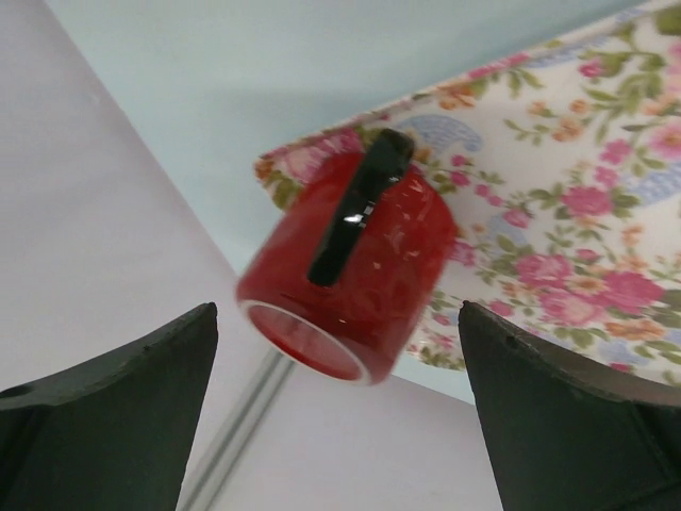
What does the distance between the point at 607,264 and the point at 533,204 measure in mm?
45

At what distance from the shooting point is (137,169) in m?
0.310

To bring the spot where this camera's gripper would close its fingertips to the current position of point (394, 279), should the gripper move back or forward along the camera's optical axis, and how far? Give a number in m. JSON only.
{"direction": "forward", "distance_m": 0.028}

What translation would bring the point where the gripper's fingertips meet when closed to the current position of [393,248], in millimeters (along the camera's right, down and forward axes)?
(23, -22, 29)

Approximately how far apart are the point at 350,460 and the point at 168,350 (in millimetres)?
406

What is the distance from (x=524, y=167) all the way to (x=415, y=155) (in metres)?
0.047

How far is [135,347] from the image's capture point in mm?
102

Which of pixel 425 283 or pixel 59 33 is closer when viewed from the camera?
pixel 425 283

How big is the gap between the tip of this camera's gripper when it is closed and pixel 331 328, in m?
0.017

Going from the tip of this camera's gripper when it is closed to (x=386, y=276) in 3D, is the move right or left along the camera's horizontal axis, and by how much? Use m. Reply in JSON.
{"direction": "right", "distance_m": 0.020}

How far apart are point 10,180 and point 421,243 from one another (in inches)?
9.47

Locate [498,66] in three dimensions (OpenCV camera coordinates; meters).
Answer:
(0.048, -0.060, 0.128)

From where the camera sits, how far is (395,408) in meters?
0.484

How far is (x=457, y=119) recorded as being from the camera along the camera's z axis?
0.164 m

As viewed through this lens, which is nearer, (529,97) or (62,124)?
(529,97)

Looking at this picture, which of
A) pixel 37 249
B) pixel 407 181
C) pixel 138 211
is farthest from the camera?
pixel 138 211

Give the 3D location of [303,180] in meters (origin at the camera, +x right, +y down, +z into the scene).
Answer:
(-0.024, -0.046, 0.243)

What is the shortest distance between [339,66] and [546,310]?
16.8 cm

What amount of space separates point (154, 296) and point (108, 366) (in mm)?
285

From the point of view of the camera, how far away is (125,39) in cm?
22.1

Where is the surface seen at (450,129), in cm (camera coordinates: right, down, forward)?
(4.3, -5.3, 16.9)

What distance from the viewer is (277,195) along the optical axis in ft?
0.810

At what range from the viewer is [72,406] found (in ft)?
0.233

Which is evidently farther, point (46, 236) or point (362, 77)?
point (46, 236)

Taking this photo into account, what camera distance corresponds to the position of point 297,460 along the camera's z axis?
46.9cm

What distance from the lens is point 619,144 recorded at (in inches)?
5.59

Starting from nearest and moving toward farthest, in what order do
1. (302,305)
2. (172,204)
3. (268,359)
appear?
(302,305) < (172,204) < (268,359)
